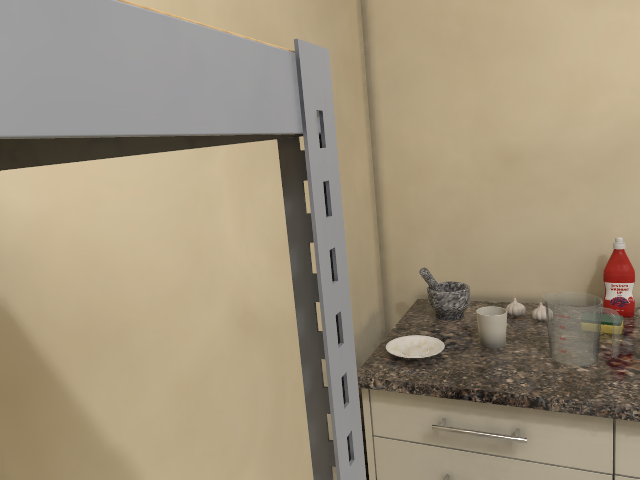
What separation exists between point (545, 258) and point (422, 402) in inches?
26.76

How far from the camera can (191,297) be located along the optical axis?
0.876 metres

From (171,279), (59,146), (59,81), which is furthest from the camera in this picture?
(171,279)

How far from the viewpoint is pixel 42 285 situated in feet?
2.046

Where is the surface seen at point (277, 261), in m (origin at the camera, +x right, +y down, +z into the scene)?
(-0.097, 0.049, 1.144)

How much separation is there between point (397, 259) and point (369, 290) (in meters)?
0.166

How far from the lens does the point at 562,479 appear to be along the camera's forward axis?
1085 mm

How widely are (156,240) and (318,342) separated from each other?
0.550 metres

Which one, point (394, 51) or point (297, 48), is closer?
point (297, 48)

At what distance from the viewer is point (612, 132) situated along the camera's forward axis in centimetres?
142.7

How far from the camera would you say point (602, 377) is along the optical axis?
1085 mm

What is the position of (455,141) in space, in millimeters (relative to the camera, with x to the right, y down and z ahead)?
(435, -316, 1612)

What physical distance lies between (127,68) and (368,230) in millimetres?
1557

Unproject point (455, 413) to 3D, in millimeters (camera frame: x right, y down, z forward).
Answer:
(313, 400, 1159)

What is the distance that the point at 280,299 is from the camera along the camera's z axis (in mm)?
1154

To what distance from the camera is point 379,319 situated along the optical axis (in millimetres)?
1786

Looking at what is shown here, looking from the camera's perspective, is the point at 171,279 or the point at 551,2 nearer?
the point at 171,279

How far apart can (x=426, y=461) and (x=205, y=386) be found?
24.38 inches

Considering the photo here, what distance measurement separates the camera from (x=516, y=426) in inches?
43.49

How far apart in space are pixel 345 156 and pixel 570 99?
2.196 ft

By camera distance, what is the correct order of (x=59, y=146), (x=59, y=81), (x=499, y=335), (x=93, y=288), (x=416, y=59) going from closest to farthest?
(x=59, y=81) < (x=59, y=146) < (x=93, y=288) < (x=499, y=335) < (x=416, y=59)

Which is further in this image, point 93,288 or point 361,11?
point 361,11

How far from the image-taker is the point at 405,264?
176.4 centimetres
